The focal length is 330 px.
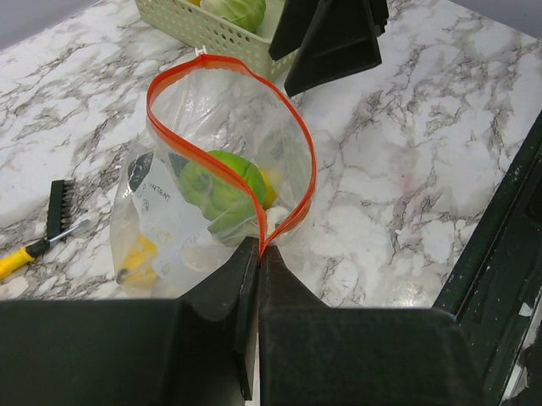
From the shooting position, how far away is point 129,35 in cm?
54.4

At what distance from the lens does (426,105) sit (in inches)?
19.49

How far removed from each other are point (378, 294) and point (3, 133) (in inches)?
20.57

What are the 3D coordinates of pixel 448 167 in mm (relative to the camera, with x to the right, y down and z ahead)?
(236, -54, 443)

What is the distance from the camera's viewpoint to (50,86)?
484 millimetres

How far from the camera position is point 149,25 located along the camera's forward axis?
556mm

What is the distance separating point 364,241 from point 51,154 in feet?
1.360

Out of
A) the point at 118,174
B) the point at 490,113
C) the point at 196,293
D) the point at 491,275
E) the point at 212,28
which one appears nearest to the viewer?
the point at 196,293

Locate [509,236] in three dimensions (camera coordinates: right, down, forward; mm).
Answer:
(288, 36, 400)

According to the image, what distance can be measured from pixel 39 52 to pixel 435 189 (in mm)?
626

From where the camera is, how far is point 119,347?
0.030 m

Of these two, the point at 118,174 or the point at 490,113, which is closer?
the point at 118,174

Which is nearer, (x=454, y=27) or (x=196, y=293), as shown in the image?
(x=196, y=293)

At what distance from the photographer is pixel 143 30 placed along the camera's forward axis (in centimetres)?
55.1

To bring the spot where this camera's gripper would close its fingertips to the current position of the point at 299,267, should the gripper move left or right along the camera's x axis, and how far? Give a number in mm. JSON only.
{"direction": "right", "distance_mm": 35}

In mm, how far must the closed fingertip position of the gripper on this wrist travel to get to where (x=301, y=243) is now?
239

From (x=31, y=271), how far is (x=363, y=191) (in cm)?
39.4

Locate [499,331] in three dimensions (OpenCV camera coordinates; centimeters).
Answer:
(24.0, 13.2, 34.8)

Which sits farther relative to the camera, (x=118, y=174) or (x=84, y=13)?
(x=84, y=13)

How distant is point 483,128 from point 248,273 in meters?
0.509

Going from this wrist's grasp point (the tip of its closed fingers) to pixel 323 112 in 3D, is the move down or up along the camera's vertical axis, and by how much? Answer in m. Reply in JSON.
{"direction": "up", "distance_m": 0.155}

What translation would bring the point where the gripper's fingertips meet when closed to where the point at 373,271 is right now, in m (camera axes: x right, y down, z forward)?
(0.119, 0.053, 0.224)

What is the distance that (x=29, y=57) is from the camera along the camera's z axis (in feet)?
1.678

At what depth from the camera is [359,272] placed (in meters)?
0.372

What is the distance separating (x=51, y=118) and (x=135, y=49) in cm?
17.3

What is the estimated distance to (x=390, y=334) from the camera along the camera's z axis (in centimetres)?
3.1

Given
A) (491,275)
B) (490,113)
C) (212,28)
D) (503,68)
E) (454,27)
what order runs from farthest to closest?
(454,27)
(503,68)
(490,113)
(212,28)
(491,275)
